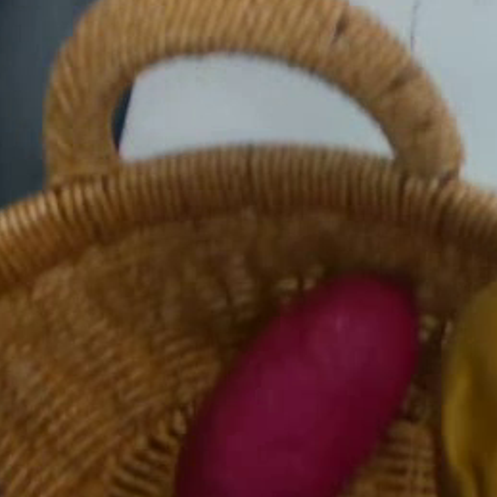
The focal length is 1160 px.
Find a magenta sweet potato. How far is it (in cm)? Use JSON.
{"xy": [306, 403], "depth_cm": 29.6}
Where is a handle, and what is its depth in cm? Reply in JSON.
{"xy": [194, 8], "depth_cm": 26.1}
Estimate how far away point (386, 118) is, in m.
0.27
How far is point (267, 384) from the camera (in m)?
0.30
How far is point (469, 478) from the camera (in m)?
0.16
